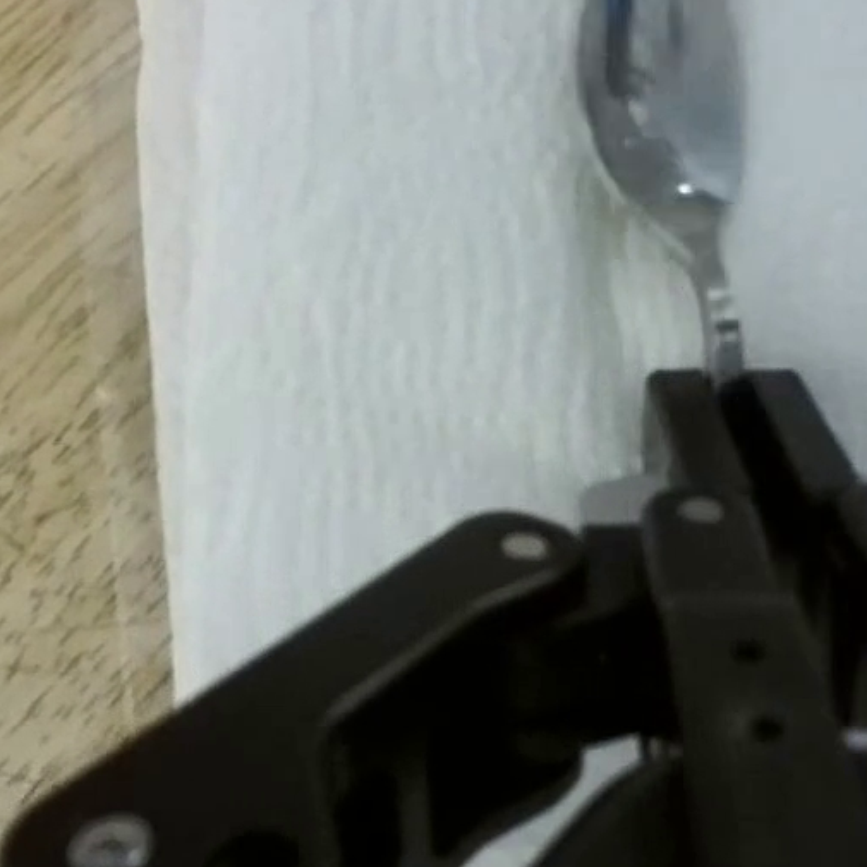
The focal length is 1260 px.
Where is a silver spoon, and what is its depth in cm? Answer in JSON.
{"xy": [654, 48], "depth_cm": 17.2}
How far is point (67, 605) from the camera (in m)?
0.18
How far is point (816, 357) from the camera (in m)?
0.17
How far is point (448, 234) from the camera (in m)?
0.18
